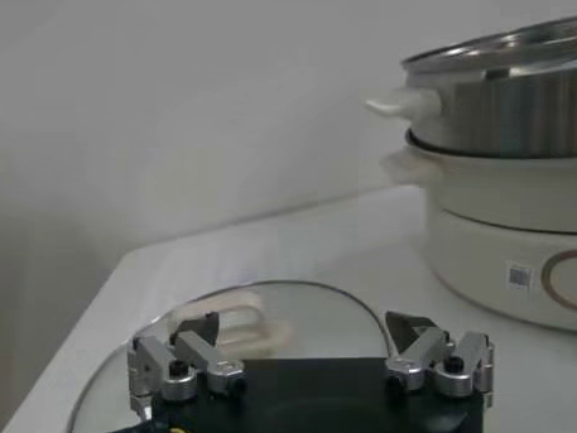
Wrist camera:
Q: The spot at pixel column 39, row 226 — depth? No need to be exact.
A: 704 millimeters
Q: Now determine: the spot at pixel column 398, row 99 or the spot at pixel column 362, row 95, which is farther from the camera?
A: The spot at pixel column 362, row 95
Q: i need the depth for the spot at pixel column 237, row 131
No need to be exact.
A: 686 millimeters
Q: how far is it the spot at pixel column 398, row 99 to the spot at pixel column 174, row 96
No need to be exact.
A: 418 millimeters
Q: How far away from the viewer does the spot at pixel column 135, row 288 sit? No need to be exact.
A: 571 millimeters
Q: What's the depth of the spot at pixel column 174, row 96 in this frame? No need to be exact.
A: 658 millimeters
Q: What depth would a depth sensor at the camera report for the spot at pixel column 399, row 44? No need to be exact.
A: 665 millimeters
